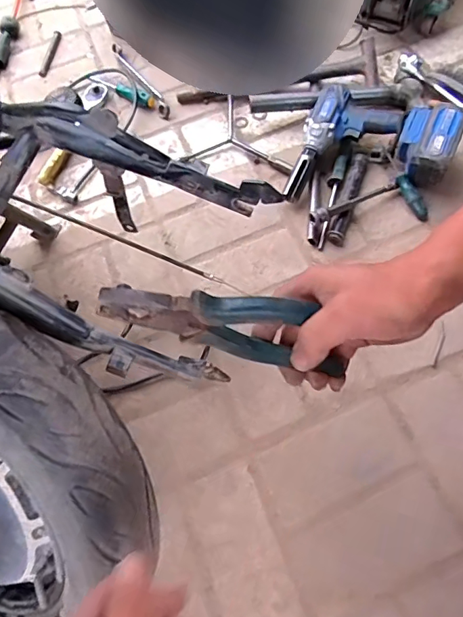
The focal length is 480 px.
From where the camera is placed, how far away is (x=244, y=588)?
605 millimetres

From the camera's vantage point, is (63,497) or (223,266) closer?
(63,497)

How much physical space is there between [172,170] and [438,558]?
53.7 cm

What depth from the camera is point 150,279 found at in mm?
796

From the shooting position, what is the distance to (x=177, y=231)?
2.688 ft

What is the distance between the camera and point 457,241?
314 mm

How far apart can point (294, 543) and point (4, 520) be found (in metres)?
0.334

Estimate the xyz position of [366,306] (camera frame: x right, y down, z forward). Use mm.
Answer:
(85, -2, 310)

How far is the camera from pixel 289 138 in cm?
87.1

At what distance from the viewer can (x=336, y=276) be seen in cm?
32.6

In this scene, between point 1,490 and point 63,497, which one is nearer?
point 63,497

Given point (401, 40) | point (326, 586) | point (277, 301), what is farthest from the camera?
point (401, 40)

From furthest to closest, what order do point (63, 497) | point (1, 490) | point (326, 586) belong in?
point (326, 586), point (1, 490), point (63, 497)

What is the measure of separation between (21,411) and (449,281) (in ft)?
1.053

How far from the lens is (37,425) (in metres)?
0.379

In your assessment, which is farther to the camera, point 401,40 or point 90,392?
point 401,40

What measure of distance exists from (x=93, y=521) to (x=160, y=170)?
0.345 meters

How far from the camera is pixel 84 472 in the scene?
0.390m

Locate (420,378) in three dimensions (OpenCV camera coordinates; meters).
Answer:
(0.256, 0.092, 0.677)

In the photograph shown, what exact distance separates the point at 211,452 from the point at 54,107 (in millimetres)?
463

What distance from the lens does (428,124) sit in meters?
0.720

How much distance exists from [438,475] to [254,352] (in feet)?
1.292

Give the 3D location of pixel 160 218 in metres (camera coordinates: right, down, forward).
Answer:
(-0.127, -0.161, 0.841)
